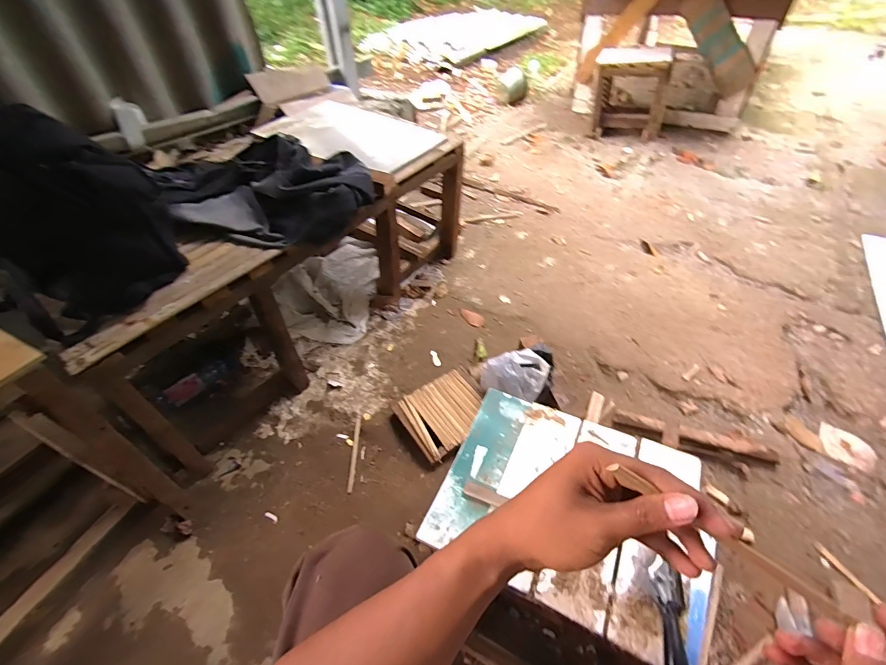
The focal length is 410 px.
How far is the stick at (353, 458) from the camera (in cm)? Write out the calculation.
Opposite edges: (359, 414), (350, 493)
Real size: about 20.0 cm
Size in pixels = sqrt((359 - 350)^2 + (493 - 414)^2) = 80 px
Depth = focal length * real size / size in pixels = 410 * 20.0 / 80 = 102.5 cm
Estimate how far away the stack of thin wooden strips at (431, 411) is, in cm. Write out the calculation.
Opposite edges: (407, 433), (476, 385)
Real size: about 22.1 cm
Size in pixels = sqrt((476 - 407)^2 + (433 - 385)^2) = 84 px
Depth = focal length * real size / size in pixels = 410 * 22.1 / 84 = 107.9 cm
